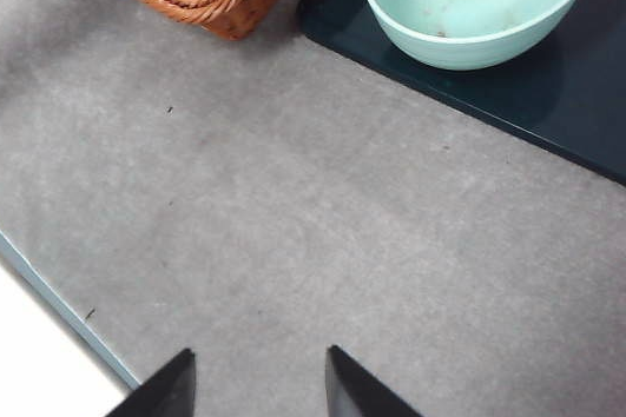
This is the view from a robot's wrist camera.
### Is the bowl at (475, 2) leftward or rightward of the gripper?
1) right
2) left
1

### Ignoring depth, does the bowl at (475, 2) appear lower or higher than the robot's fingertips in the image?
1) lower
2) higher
2

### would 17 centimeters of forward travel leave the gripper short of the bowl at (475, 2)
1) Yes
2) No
1

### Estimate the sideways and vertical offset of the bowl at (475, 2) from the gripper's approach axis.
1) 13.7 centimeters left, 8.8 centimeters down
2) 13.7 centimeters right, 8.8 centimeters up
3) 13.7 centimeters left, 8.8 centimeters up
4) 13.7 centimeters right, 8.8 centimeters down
2

